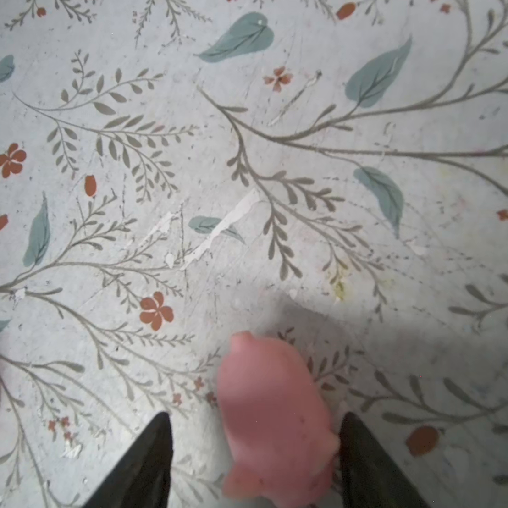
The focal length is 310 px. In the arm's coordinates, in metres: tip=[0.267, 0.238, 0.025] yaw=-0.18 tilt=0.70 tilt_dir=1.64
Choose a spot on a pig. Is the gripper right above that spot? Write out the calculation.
Pig: pixel (275, 414)
Spot straight below the gripper: (252, 428)
Error right in the image ~ 0.009 m
Error up in the image ~ 0.006 m
Image right, in the arm's axes = (cos(yaw), sin(yaw)) = (cos(-0.18), sin(-0.18)) = (0.984, -0.179)
Image up, in the arm's axes = (-sin(yaw), cos(yaw)) = (0.179, 0.984)
Move = error right * image right + error up * image up = 0.009 * (0.984, -0.179) + 0.006 * (0.179, 0.984) = (0.010, 0.004) m
Target = tip + move = (0.267, 0.238) + (0.010, 0.004) = (0.277, 0.242) m
Distance to move = sqrt(0.010**2 + 0.004**2) = 0.011 m
Lined up (within 0.02 m)? 0.011 < 0.02, so yes
